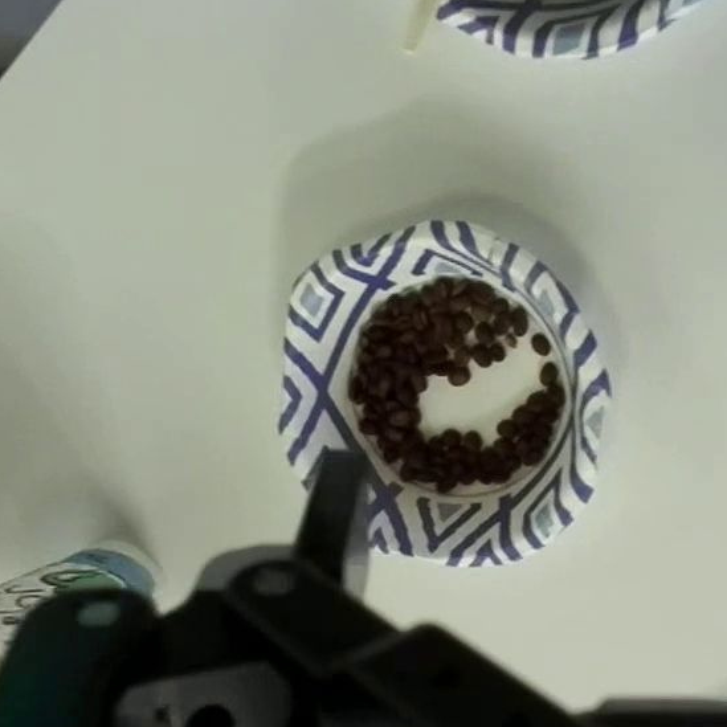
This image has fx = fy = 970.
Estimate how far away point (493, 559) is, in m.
0.405
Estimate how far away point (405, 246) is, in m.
0.386
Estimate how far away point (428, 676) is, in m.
0.092
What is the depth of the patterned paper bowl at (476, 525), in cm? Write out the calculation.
Real size ≈ 14.4 cm
Opposite edges: (433, 560), (457, 221)
Apparent size = √((457 - 433)² + (560 - 221)²) = 340 px
Depth = focal length · real size / apparent size = 970 · 14.4 / 340 = 41.1 cm
